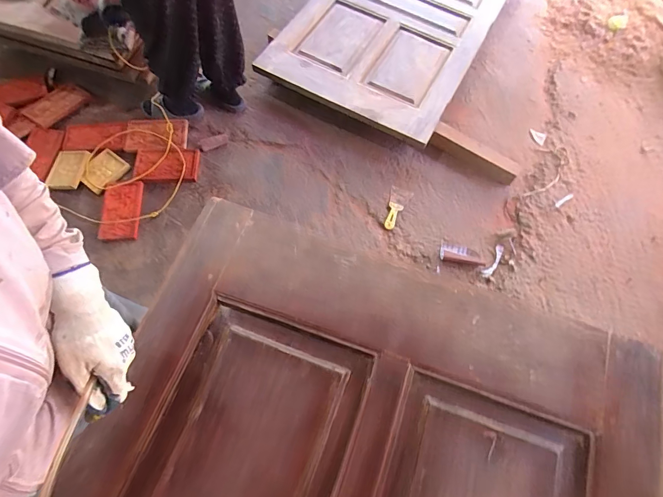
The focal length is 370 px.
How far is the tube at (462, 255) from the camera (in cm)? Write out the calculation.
Edge pixels: (439, 255), (485, 262)
Physical size across the view ~ 18.2 cm
Size in pixels = sqrt((485 - 439)**2 + (262 - 255)**2) = 47 px
Depth = focal length * physical size / size in pixels = 370 * 18.2 / 47 = 143.3 cm
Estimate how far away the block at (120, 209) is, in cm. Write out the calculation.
Edge pixels: (124, 185), (117, 240)
Physical size across the view ~ 22.4 cm
Size in pixels = sqrt((124 - 117)**2 + (240 - 185)**2) = 55 px
Depth = focal length * physical size / size in pixels = 370 * 22.4 / 55 = 150.7 cm
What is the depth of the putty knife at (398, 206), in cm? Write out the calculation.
Edge pixels: (402, 189), (388, 230)
Physical size across the view ~ 18.0 cm
Size in pixels = sqrt((402 - 388)**2 + (230 - 189)**2) = 43 px
Depth = focal length * physical size / size in pixels = 370 * 18.0 / 43 = 154.9 cm
